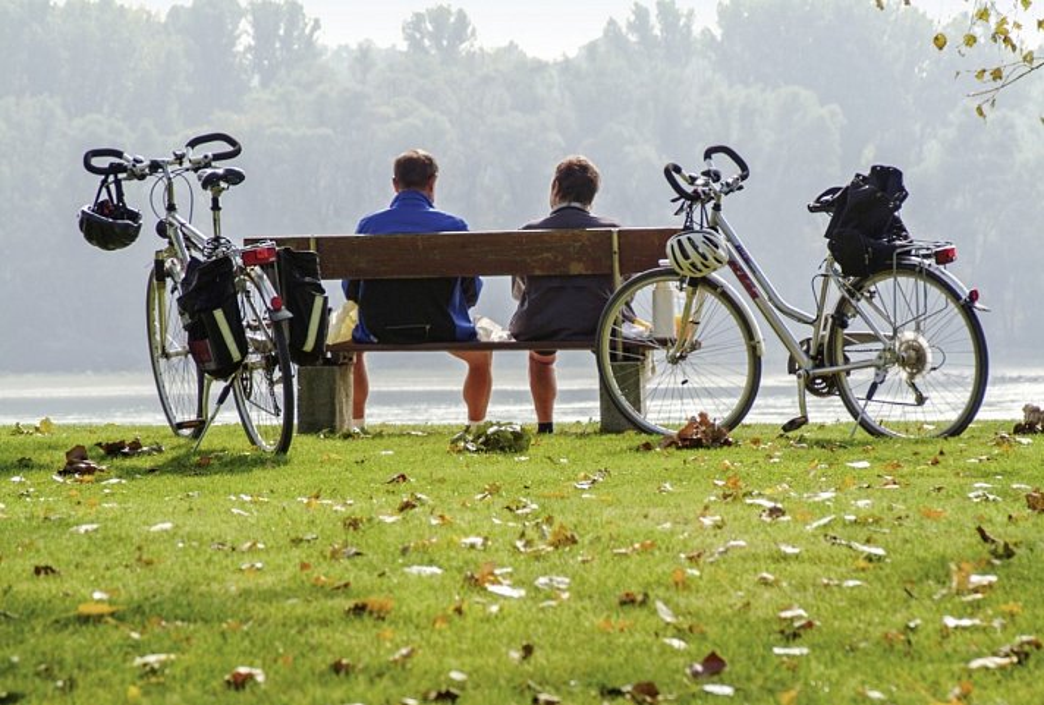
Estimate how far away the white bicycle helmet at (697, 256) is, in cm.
1700.0
